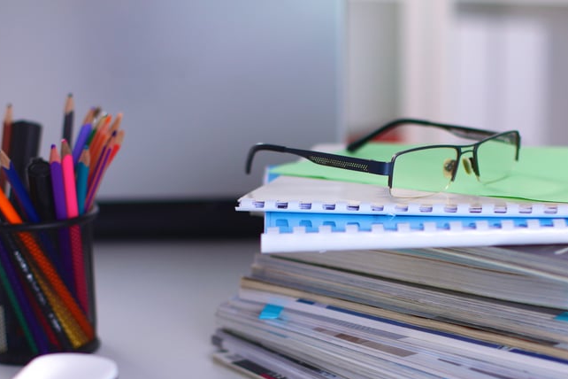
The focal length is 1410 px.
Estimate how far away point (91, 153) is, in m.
0.95
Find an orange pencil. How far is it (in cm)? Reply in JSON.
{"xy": [33, 247], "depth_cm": 92.4}
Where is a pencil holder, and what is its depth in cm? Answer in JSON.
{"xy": [34, 287], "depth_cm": 93.4}
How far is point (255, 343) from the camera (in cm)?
95.4
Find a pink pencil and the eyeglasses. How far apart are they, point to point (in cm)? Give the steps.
Pink pencil: at (73, 230), depth ≈ 93.9 cm
Eyeglasses: at (421, 158), depth ≈ 88.8 cm
Gap across the image ≈ 23.2 cm
Depth gap = 93.9 − 88.8 = 5.1 cm
Distance = √(gap across the image² + depth gap²) = √(23.2² + 5.1²) = 23.8 cm
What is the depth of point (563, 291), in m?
0.81
